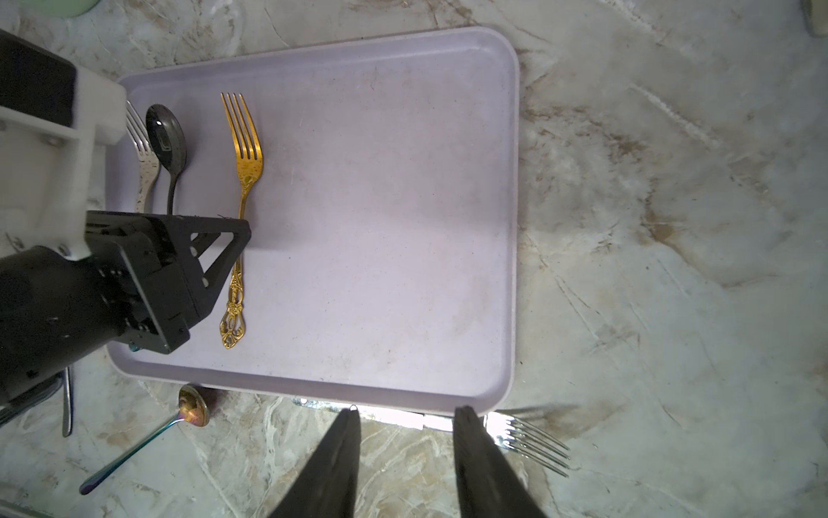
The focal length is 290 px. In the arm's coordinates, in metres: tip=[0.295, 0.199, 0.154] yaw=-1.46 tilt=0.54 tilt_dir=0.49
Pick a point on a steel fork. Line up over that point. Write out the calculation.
Steel fork: at (529, 439)
Where the gripper would land: (447, 332)
Gap right in the image: about 0.062 m
Gap up in the image: about -0.073 m
Image right, in the arm's axes = (cos(yaw), sin(yaw)) = (cos(-1.46), sin(-1.46)) = (0.111, -0.994)
Image up, in the arm's axes = (-sin(yaw), cos(yaw)) = (0.994, 0.111)
Move = gap right * image right + gap up * image up = 0.062 * (0.111, -0.994) + (-0.073) * (0.994, 0.111) = (-0.066, -0.070) m
Target = tip + move = (0.295, 0.199) + (-0.066, -0.070) = (0.229, 0.129) m
Distance to move = sqrt((-0.066)^2 + (-0.070)^2) = 0.096 m
Lined up already (within 0.02 m)? 0.096 >= 0.02, so no
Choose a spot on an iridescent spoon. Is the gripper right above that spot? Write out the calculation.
Iridescent spoon: at (192, 406)
Where the gripper would land: (447, 332)
Gap right in the image: about -0.230 m
Gap up in the image: about -0.073 m
Image right, in the arm's axes = (cos(yaw), sin(yaw)) = (cos(-1.46), sin(-1.46)) = (0.111, -0.994)
Image up, in the arm's axes = (-sin(yaw), cos(yaw)) = (0.994, 0.111)
Move = gap right * image right + gap up * image up = -0.230 * (0.111, -0.994) + (-0.073) * (0.994, 0.111) = (-0.098, 0.221) m
Target = tip + move = (0.295, 0.199) + (-0.098, 0.221) = (0.197, 0.420) m
Distance to move = sqrt((-0.098)^2 + 0.221^2) = 0.242 m
Lined up (within 0.02 m)? 0.242 >= 0.02, so no
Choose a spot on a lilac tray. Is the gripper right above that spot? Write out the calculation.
Lilac tray: at (380, 225)
Where the gripper would land: (447, 332)
Gap right in the image: about -0.054 m
Gap up in the image: about 0.079 m
Image right, in the arm's axes = (cos(yaw), sin(yaw)) = (cos(-1.46), sin(-1.46)) = (0.111, -0.994)
Image up, in the arm's axes = (-sin(yaw), cos(yaw)) = (0.994, 0.111)
Move = gap right * image right + gap up * image up = -0.054 * (0.111, -0.994) + 0.079 * (0.994, 0.111) = (0.073, 0.062) m
Target = tip + move = (0.295, 0.199) + (0.073, 0.062) = (0.368, 0.261) m
Distance to move = sqrt(0.073^2 + 0.062^2) = 0.096 m
Lined up (within 0.02 m)? 0.096 >= 0.02, so no
